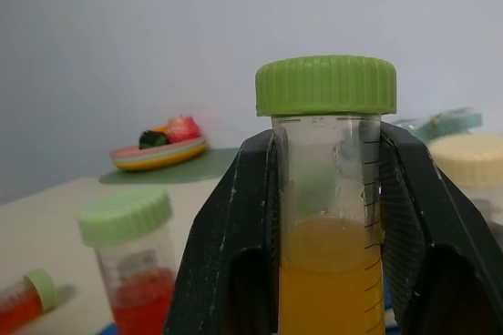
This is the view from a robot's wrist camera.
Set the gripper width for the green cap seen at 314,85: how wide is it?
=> Probably around 0.5 inches.
